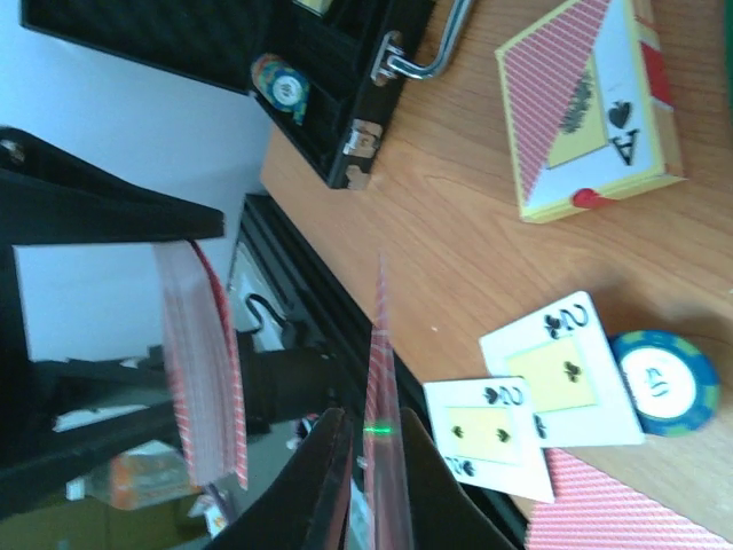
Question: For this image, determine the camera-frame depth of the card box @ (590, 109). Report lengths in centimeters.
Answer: I'd estimate 19.0 centimeters.

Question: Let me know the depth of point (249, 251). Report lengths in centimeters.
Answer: About 60.1 centimeters.

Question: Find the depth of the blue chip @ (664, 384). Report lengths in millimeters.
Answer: The blue chip @ (664, 384) sits about 166 millimeters away.

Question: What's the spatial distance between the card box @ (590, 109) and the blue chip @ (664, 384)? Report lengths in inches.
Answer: Roughly 4.5 inches in a straight line.

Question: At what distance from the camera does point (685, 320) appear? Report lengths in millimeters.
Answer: Estimated at 179 millimeters.

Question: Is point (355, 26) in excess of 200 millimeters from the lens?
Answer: Yes.

